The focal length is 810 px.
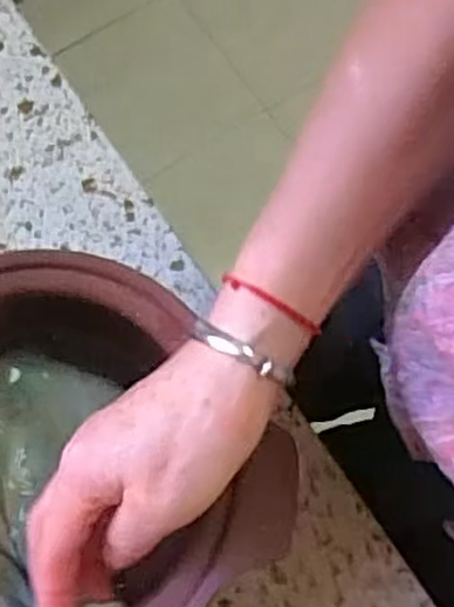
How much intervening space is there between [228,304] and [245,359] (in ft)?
0.08

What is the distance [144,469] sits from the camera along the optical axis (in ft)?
0.99

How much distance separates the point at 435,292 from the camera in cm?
31.3

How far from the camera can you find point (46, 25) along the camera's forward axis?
4.820 ft

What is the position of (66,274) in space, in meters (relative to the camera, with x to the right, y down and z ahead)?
(-0.079, -0.014, 0.387)

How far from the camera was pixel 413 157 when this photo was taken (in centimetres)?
32.3

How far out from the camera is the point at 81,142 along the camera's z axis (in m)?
0.54

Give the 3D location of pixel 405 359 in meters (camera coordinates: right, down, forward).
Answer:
(0.070, 0.021, 0.334)

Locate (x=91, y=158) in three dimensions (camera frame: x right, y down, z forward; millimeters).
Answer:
(-93, -99, 540)

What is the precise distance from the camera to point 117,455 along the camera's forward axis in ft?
1.01

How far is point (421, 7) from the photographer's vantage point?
11.86 inches

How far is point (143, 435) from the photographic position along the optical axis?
12.09 inches

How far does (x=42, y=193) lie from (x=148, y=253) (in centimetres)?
8.2

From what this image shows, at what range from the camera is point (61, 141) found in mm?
540
